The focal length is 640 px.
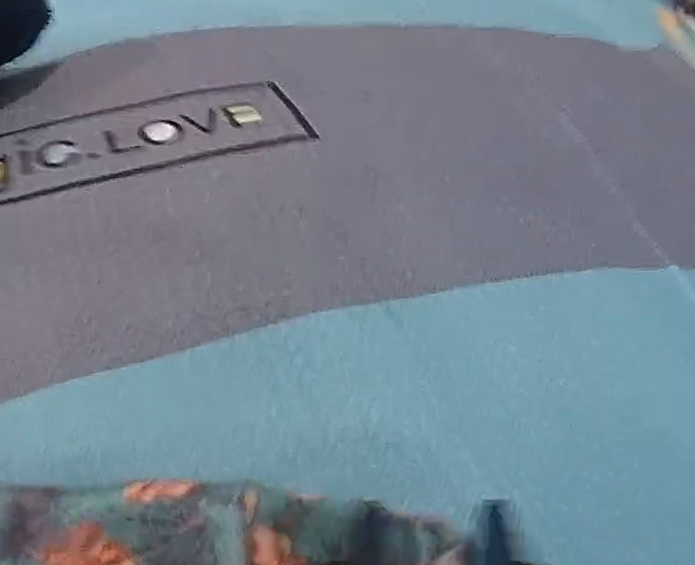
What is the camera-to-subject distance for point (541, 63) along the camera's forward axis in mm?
276

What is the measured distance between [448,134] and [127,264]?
0.116m

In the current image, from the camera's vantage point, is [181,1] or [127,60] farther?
[181,1]

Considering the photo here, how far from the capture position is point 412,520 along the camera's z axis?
0.117 m

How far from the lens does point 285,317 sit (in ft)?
0.482

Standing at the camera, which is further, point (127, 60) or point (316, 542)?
point (127, 60)

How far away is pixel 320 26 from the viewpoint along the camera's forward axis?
0.254 m

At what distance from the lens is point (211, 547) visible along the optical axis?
10.5 cm

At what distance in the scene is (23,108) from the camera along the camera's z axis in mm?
183

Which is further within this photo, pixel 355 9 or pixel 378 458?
pixel 355 9

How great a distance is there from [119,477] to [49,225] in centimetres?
7.3

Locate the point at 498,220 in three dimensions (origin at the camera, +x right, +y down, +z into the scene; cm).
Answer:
(4.5, -1.9, 18.7)

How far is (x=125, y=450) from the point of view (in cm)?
11.7

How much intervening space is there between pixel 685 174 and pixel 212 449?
0.781 ft

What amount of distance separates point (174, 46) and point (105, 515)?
0.177m

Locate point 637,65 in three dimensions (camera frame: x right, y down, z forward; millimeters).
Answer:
(159, -127, 318)

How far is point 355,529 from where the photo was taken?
10.9 cm

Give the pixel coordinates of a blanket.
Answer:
[530,382]
